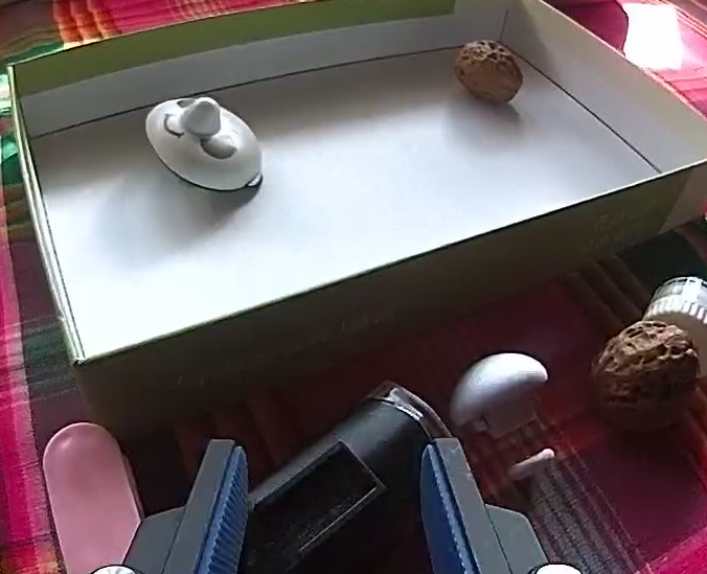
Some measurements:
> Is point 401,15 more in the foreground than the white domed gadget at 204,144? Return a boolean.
False
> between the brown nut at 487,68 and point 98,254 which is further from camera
That would be the brown nut at 487,68.
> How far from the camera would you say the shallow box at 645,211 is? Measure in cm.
About 20.3cm.
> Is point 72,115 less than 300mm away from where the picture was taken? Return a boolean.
True
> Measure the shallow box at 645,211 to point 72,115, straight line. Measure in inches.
approx 8.5in
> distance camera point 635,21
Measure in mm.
Around 387mm.
